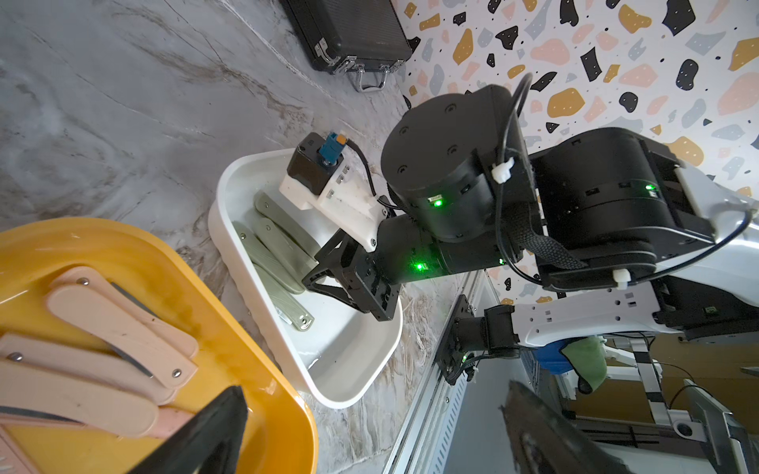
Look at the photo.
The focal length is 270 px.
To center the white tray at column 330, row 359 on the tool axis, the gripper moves 5.4 centimeters left and 17.3 centimeters down.
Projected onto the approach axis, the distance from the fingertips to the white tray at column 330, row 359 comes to 16.9 centimeters.
